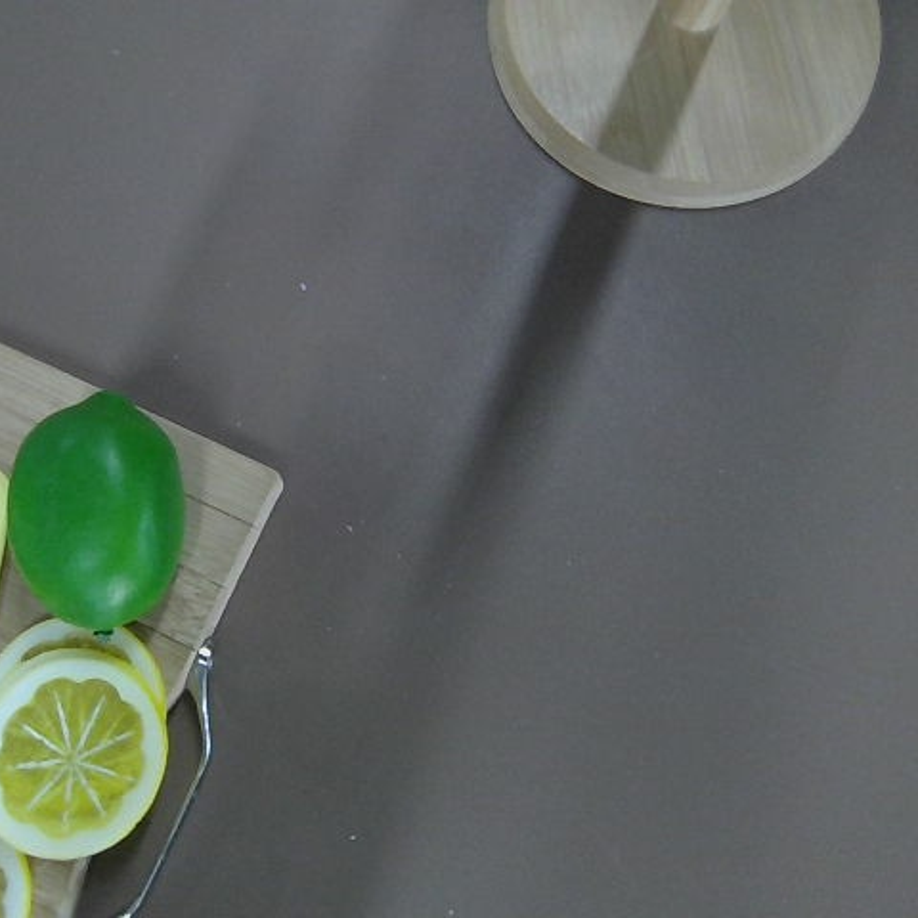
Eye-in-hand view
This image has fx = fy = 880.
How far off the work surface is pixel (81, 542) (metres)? 0.063 m
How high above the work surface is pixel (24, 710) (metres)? 0.033 m
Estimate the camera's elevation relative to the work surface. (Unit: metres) 0.312 m
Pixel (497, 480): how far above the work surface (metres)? 0.000 m
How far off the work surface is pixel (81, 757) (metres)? 0.033 m
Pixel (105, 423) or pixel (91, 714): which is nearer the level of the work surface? pixel (91, 714)
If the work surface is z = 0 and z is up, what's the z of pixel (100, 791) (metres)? 0.033 m
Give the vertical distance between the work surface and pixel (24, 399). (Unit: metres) 0.017 m
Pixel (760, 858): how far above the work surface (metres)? 0.000 m
